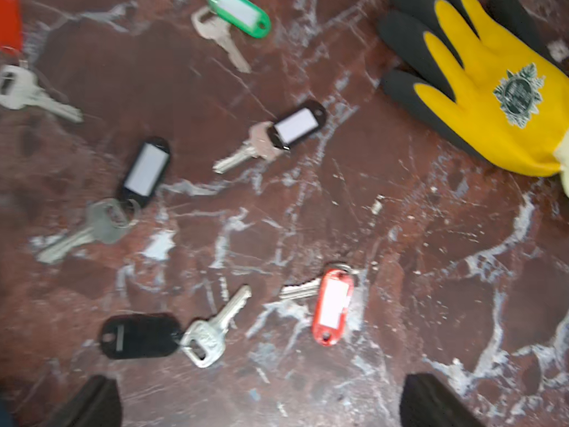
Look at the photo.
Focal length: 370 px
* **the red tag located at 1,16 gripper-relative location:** left 0.16 m, up 0.07 m, forward 0.18 m
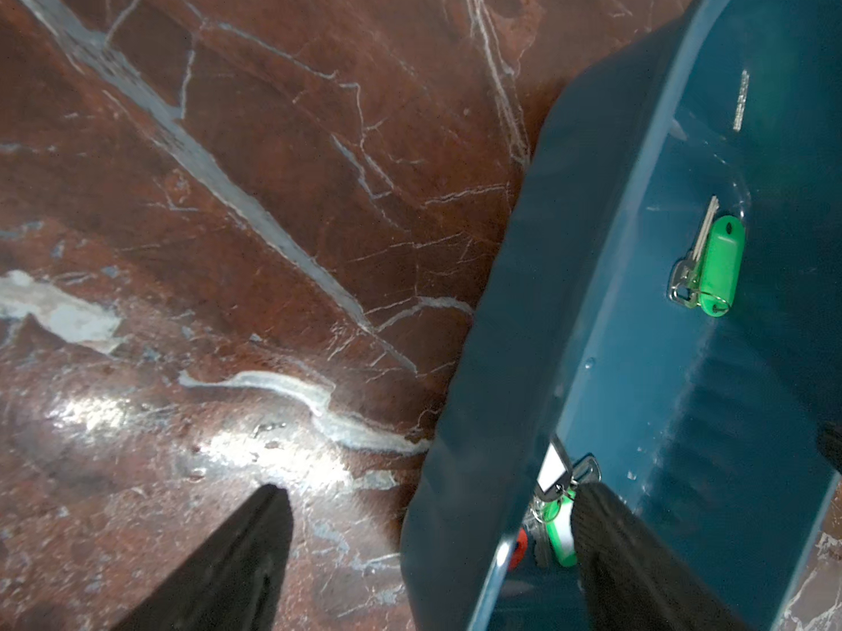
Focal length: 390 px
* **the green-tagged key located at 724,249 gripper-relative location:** right 0.15 m, up 0.02 m, forward 0.12 m
